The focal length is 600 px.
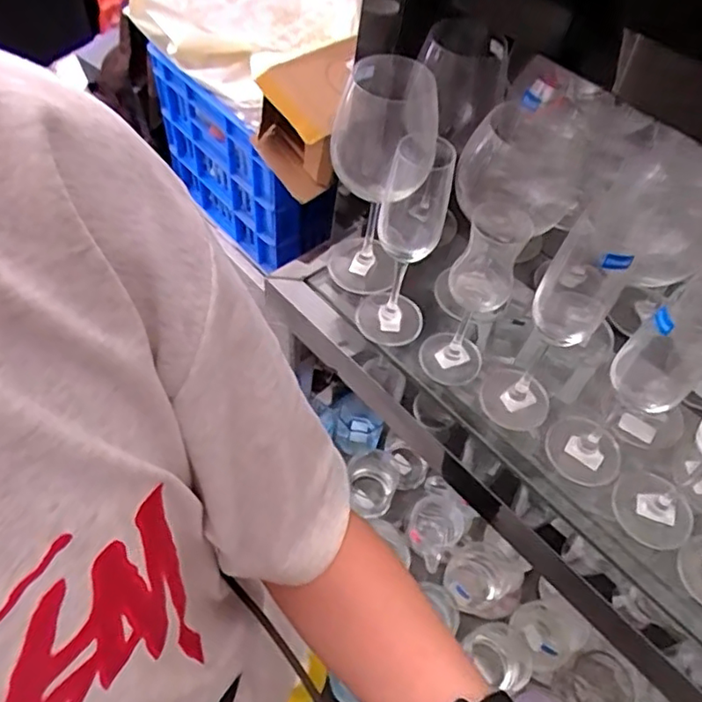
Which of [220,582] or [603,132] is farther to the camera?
[603,132]

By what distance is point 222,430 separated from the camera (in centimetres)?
26.9

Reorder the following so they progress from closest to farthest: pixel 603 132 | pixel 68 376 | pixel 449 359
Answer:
pixel 68 376
pixel 449 359
pixel 603 132

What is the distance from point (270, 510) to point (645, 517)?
1.201 feet

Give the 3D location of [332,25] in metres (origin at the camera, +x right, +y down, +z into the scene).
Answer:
(-0.028, -0.489, 0.897)

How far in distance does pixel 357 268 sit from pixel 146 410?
44.6cm

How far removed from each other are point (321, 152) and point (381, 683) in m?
0.56

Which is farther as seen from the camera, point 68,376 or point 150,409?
point 150,409

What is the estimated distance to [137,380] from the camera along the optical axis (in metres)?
0.23

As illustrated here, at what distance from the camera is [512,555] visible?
78.4 centimetres

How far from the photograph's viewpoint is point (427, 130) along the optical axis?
0.52 meters

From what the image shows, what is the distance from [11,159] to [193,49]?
0.72 m

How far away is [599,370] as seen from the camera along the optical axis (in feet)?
3.06

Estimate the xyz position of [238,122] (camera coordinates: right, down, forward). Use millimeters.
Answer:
(-144, -294, 769)

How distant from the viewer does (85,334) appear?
0.685 ft

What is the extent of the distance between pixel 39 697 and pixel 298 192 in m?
0.62

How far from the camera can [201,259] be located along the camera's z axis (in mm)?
246

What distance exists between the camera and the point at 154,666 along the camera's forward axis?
266 millimetres

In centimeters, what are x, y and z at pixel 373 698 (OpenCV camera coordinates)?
(1.3, 19.4, 33.4)

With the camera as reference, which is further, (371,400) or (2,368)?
(371,400)

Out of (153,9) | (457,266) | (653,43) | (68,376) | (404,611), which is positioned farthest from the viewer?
(153,9)

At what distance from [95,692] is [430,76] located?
47.0cm

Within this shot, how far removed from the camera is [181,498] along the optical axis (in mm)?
267
